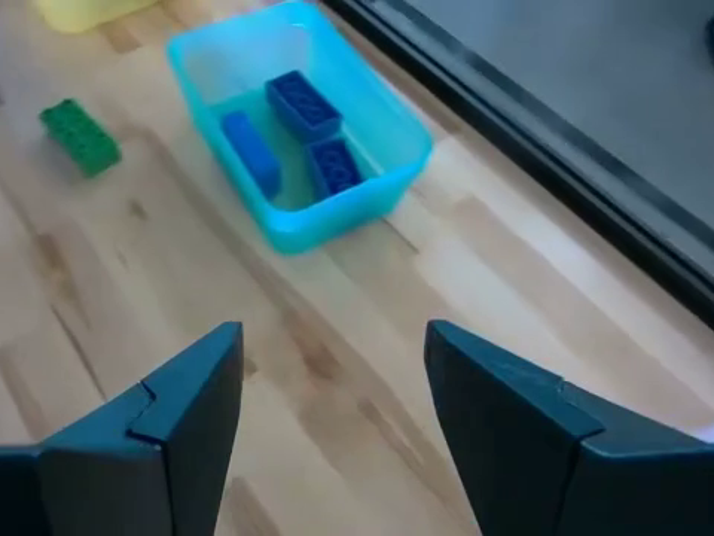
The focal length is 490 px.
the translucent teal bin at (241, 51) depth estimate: 0.39 m
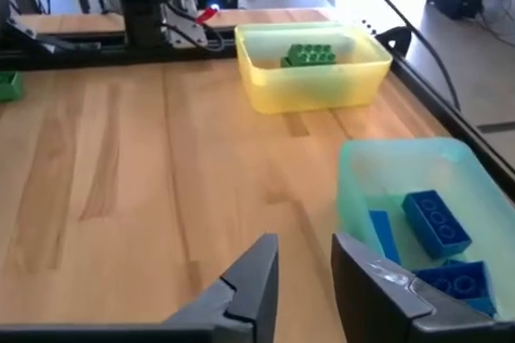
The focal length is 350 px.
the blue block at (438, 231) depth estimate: 0.32 m
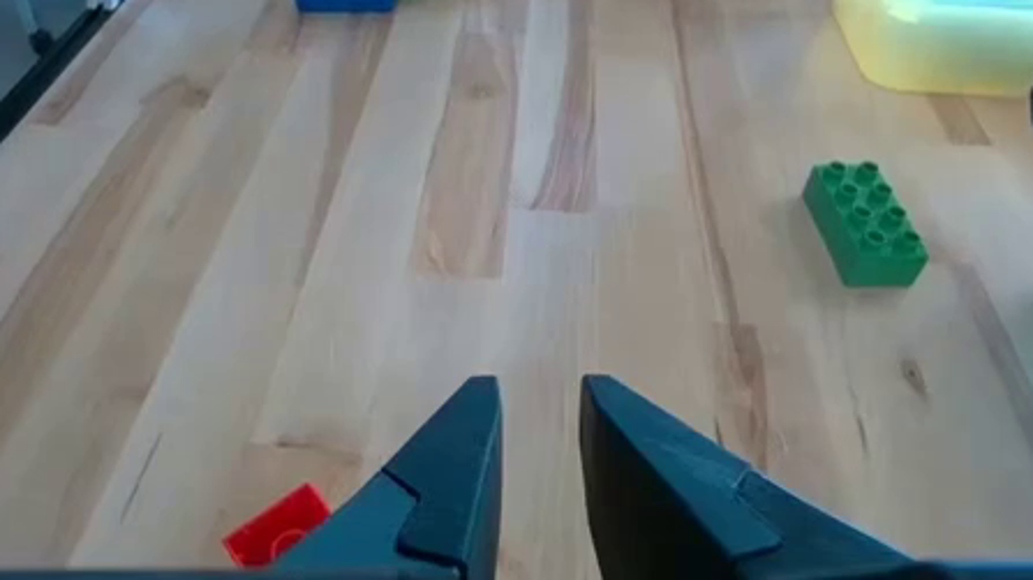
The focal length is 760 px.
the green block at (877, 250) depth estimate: 0.32 m
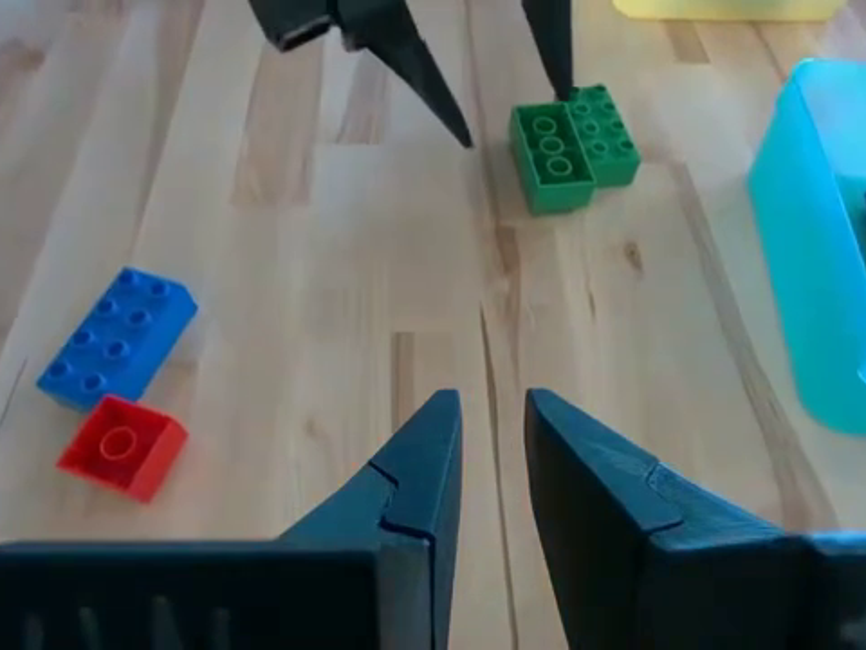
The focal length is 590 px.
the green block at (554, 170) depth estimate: 0.32 m
